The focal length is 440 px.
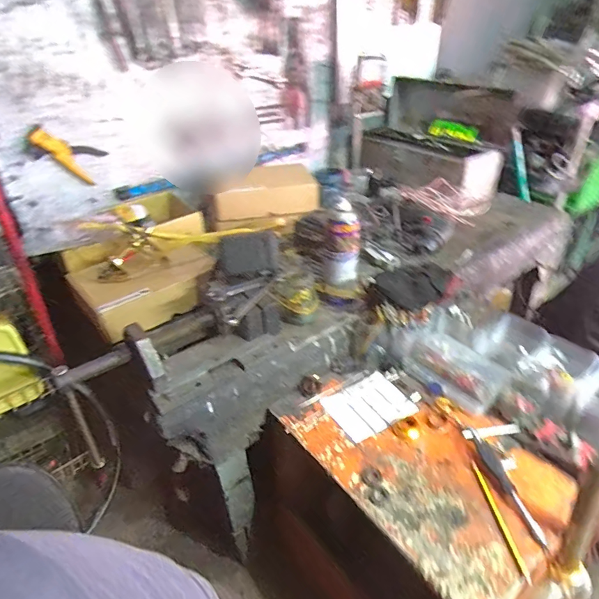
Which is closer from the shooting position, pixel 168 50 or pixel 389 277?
pixel 389 277

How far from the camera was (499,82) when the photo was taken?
1.383 m

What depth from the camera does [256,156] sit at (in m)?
1.380

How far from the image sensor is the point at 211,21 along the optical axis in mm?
1136

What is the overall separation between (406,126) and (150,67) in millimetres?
999

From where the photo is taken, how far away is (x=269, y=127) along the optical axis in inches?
53.09

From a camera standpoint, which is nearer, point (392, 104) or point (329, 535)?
point (329, 535)

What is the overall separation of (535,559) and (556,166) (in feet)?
4.100

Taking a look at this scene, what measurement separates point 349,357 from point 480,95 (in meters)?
1.086

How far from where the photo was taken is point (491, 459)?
26.60 inches

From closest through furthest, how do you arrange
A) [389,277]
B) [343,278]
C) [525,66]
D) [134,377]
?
[389,277] < [343,278] < [134,377] < [525,66]

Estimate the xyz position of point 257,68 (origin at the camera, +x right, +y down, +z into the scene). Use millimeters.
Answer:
(-123, -672, 1270)

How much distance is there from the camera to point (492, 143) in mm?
1463

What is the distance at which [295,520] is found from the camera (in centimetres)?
96.2

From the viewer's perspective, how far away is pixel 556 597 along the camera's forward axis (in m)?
0.609

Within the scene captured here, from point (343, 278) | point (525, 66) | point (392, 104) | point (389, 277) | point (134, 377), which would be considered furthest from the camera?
point (392, 104)

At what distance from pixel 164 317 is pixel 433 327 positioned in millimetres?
544

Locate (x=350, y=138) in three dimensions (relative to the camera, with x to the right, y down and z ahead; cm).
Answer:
(18.3, -57.3, 155.8)

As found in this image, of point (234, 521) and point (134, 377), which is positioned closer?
point (234, 521)

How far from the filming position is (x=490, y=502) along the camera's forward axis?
631 mm

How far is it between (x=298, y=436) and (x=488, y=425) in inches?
12.84

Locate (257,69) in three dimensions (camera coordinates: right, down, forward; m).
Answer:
(-0.123, -0.670, 1.273)

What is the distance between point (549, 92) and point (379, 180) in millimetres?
555
